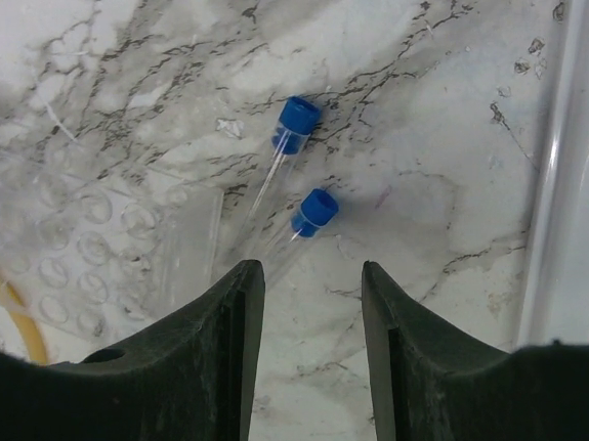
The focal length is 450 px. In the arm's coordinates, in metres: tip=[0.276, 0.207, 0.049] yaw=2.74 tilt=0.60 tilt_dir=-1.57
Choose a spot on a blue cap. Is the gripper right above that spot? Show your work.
Blue cap: at (320, 207)
Where the gripper would land: (336, 236)
Offset right in the image: about -0.003 m
Offset up in the image: about 0.016 m
Image right, in the arm's axes = (cos(yaw), sin(yaw)) = (cos(2.74), sin(2.74)) = (-0.920, 0.391)
Image up, in the arm's axes = (-sin(yaw), cos(yaw)) = (-0.391, -0.920)
Move = offset right * image right + offset up * image up = -0.003 * (-0.920, 0.391) + 0.016 * (-0.391, -0.920) = (-0.003, -0.016) m
Goal = tip + move = (0.276, 0.207) + (-0.003, -0.016) = (0.273, 0.191) m
Length of the move = sqrt((-0.003)^2 + (-0.016)^2) = 0.016 m
Lined up (within 0.02 m)? 0.016 < 0.02, so yes
